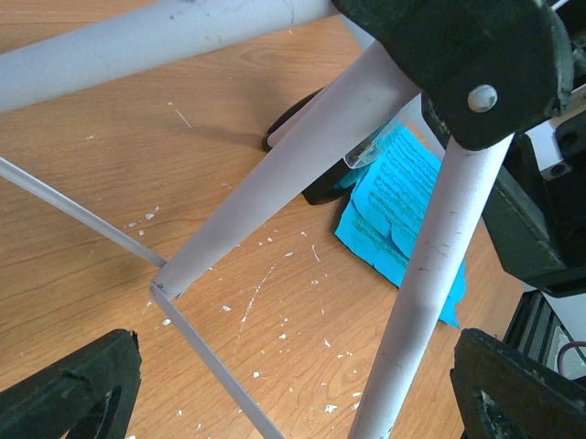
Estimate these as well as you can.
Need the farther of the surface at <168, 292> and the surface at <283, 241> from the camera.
The surface at <283, 241>
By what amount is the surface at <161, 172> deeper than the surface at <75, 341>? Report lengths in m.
~0.091 m
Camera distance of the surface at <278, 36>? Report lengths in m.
~0.540 m
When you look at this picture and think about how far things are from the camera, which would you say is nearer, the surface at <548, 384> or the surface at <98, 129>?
The surface at <548, 384>
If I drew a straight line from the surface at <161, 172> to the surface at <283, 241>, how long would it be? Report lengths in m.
~0.130 m
